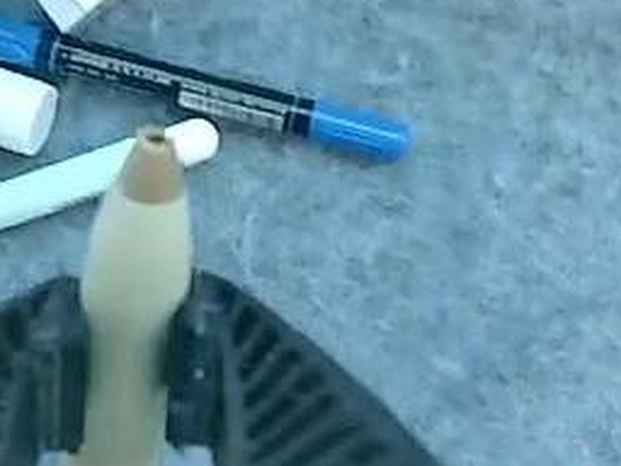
1. From where this photo was taken, how far away is the beige pen @ (x=127, y=231)? I need it in mm. A rough figure will do. Return JSON.
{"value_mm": 114}
2. Quick check: how far is the point at (x=64, y=20) from the beige pen @ (x=127, y=231)? I need it in mm. A rough figure will do. Return JSON.
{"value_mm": 175}
3. Depth to the point at (x=32, y=360), please. I need it in mm. A rough figure will do. Return JSON.
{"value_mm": 112}
4. Camera-to-point at (x=64, y=20) range? I need it in mm. A rough figure will do. Return JSON.
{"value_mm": 274}
5. Is the point at (x=449, y=406) more than 390 millimetres from where the picture was taken? Return JSON.
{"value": false}
6. I'm checking: the point at (x=13, y=396) further than 47 millimetres from the camera? Return JSON.
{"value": true}
7. What distance separates the point at (x=326, y=124) from the camera? I need it in mm. A rough figure will do. Return JSON.
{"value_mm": 279}
8. How far from the camera would you say the point at (x=294, y=71) is? I need it in mm. A rough figure will do. Return JSON.
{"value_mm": 287}
